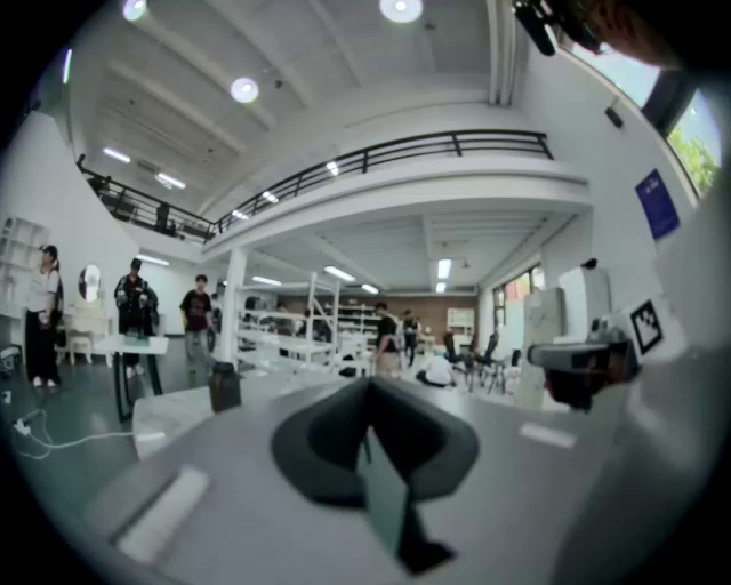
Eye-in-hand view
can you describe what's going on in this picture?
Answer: it's a fisheye view of a big, bright indoor space with an upper level that has a railing. several people are standing or moving around among tables, shelves and chairs. a gripper reaches in over a surface up close.
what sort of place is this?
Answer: a large indoor workspace with a mezzanine
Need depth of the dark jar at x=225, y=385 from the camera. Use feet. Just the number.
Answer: 1.8
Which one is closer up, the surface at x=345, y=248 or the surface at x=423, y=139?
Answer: surface at x=423, y=139
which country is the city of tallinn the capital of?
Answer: estonia
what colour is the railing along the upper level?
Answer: the railing is black.
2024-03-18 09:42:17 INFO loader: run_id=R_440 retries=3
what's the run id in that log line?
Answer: the run id is R_440.
